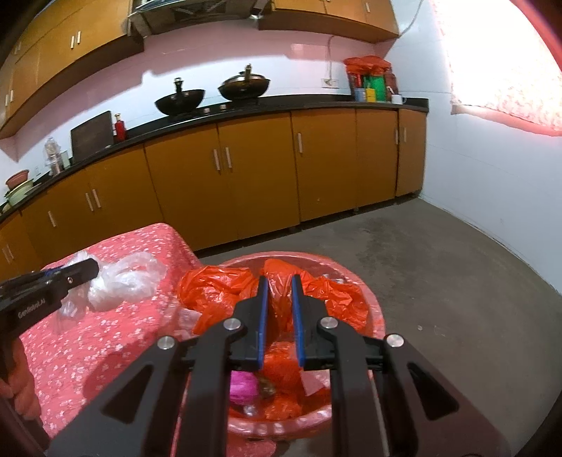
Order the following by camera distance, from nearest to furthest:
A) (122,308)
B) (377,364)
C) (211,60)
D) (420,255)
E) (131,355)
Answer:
(377,364) < (131,355) < (122,308) < (420,255) < (211,60)

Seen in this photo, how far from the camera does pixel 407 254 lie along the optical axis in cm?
102.7

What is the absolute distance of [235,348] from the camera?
0.068 metres

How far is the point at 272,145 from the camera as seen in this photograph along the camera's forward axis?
104.6 centimetres

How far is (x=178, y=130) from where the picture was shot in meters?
0.866

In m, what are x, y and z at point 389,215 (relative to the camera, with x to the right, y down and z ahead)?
(0.775, -0.103, 1.397)

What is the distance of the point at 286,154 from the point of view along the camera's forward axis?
109.2cm

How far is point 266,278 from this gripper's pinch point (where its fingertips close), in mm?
17

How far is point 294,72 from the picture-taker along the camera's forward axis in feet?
4.443

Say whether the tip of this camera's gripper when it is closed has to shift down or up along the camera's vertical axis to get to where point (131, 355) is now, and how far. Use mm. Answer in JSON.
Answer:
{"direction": "down", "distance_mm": 120}

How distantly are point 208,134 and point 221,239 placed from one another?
57.8 cm

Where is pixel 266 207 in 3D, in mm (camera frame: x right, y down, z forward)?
(-77, -125, 1196)

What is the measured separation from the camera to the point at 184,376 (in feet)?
0.194

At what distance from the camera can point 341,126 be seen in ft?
3.625

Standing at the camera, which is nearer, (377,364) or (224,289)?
(377,364)

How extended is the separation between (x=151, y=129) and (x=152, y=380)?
1655mm

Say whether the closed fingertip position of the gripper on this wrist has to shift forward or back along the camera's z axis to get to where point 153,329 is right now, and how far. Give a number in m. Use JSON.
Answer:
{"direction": "forward", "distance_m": 0.101}

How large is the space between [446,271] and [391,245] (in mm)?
367

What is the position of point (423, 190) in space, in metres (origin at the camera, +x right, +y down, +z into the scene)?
(1.223, -0.342, 1.527)

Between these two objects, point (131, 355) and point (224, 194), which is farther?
point (224, 194)

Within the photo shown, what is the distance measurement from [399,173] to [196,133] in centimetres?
136.6

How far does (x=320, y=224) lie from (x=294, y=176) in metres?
0.392

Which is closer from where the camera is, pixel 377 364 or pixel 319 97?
pixel 377 364

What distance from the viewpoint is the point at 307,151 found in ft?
3.672

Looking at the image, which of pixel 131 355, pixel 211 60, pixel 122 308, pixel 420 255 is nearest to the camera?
pixel 131 355

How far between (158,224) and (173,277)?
0.218 meters

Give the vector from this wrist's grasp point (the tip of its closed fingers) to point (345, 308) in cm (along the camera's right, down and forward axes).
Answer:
(4.0, 1.2, -0.5)
